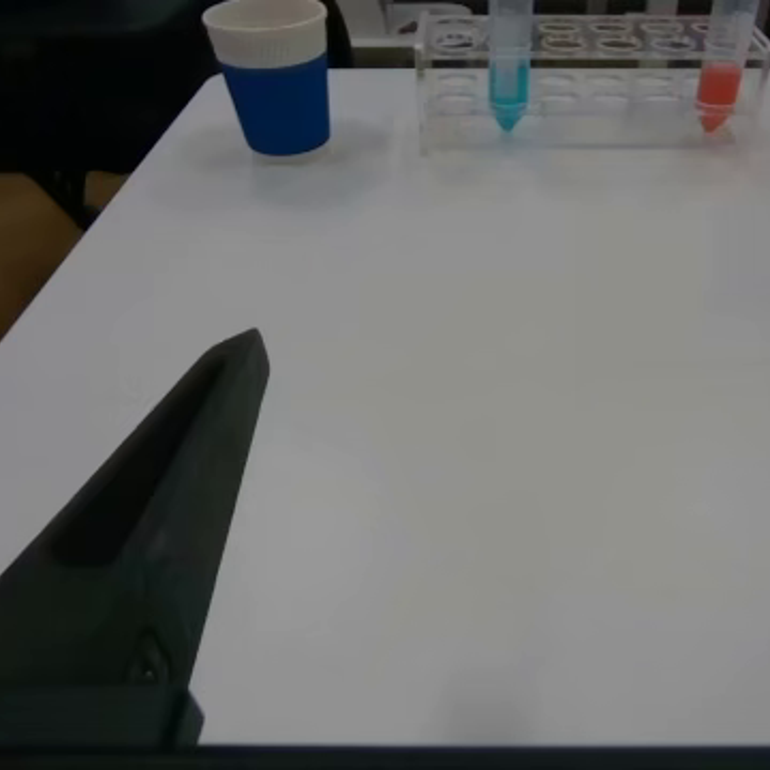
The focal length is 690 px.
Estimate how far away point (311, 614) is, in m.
0.240
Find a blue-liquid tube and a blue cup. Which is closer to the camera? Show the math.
Blue-liquid tube: pixel (512, 75), depth ≈ 46.4 cm
Blue cup: pixel (266, 33), depth ≈ 41.2 cm
Depths: 41.2 < 46.4
Answer: blue cup
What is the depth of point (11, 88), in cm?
94.9
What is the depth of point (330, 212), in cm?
43.3
